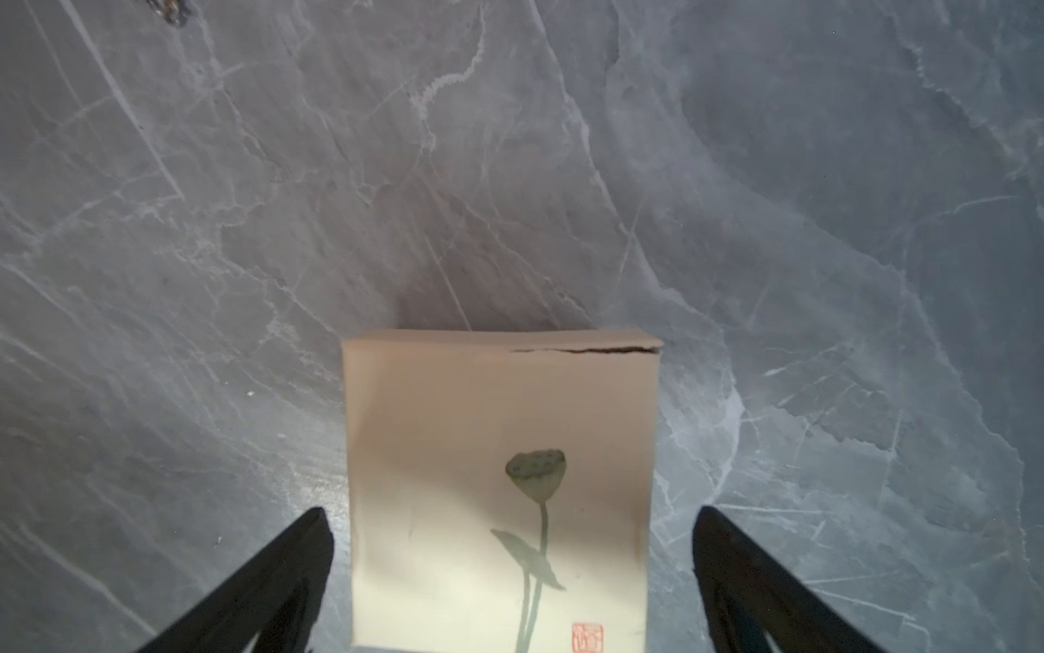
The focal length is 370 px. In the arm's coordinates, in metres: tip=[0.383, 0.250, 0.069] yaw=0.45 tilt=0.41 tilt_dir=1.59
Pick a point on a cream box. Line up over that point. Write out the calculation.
Cream box: pixel (497, 406)
Going straight down, the gripper lands at: (508, 508)
Offset right in the image ≈ -0.003 m
Offset up in the image ≈ 0.027 m
Image right, in the arm's axes = (cos(yaw), sin(yaw)) = (cos(0.45), sin(0.45)) = (0.900, 0.435)
Image up, in the arm's axes = (-sin(yaw), cos(yaw)) = (-0.435, 0.900)
Move = offset right · image right + offset up · image up = -0.003 · (0.900, 0.435) + 0.027 · (-0.435, 0.900) = (-0.014, 0.023) m
New position = tip + move = (0.383, 0.250) + (-0.014, 0.023) = (0.369, 0.273) m
Distance to move = √((-0.014)² + 0.023²) = 0.027 m
Already lined up (within 0.02 m)? 0.027 ≥ 0.02, so no
